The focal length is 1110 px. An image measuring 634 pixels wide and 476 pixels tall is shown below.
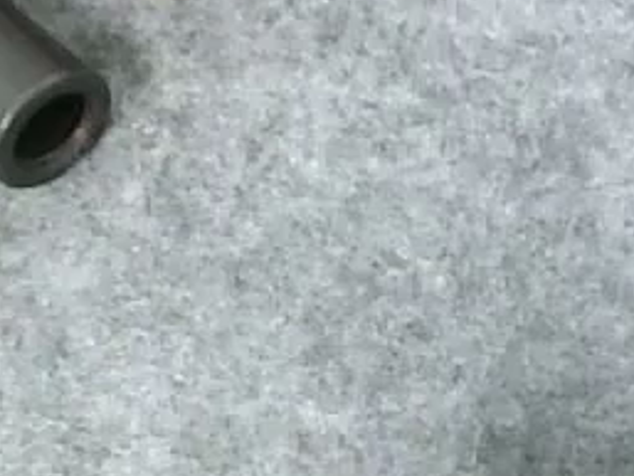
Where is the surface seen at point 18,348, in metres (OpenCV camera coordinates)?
(-0.038, 0.015, 0.154)

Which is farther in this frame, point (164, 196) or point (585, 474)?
point (164, 196)

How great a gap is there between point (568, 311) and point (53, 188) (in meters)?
0.070

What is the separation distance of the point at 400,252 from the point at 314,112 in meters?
0.022

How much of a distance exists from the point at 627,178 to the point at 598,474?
0.038 m

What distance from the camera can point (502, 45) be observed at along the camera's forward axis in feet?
0.482

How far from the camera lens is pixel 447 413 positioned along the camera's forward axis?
5.46 inches

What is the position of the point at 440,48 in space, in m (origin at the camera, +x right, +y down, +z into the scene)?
(0.016, -0.025, 0.149)

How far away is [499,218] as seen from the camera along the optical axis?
14.2 centimetres

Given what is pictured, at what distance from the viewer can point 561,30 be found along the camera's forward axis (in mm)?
145

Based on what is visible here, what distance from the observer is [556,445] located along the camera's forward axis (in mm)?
135

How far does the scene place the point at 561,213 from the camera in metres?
0.141

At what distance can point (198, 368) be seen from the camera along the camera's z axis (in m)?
0.148

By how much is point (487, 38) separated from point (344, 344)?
44 mm

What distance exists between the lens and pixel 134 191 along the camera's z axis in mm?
155

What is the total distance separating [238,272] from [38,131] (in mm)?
30

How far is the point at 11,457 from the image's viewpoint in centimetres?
15.1

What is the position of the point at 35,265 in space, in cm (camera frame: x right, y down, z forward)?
(-3.6, 0.4, 15.6)
